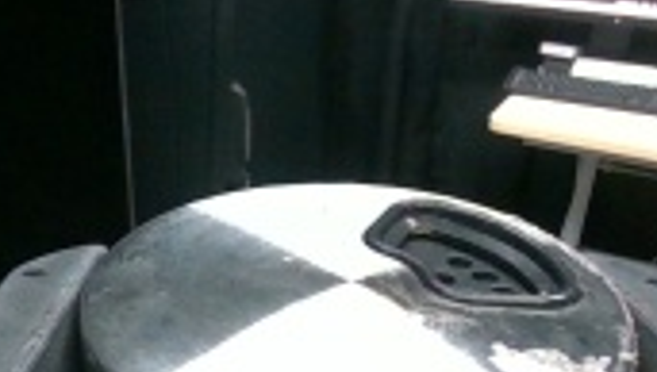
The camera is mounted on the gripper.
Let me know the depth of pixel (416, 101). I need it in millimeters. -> about 2136mm
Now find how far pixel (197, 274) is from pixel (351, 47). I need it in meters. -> about 2.090m
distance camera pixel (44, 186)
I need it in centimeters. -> about 133.1cm
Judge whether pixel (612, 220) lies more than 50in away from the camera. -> yes
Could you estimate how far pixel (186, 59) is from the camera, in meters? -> about 1.493m
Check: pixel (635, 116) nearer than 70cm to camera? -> no
